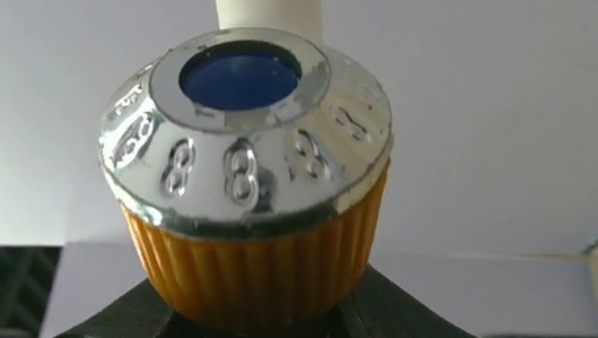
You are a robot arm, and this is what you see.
the orange faucet at (259, 245) range from camera: 7.2 centimeters.
depth margin the spot at pixel (576, 300) over the spot at pixel (259, 96): 83.7 centimeters.
estimated 3D distance, the orange faucet at (259, 245) to the spot at pixel (53, 330): 100.3 centimeters.
camera depth of the spot at pixel (505, 242): 93.4 centimeters.
proximity winner the spot at pixel (53, 330) vs the spot at pixel (347, 142): The spot at pixel (347, 142).
the spot at pixel (297, 75) range from camera: 7.9 centimeters.
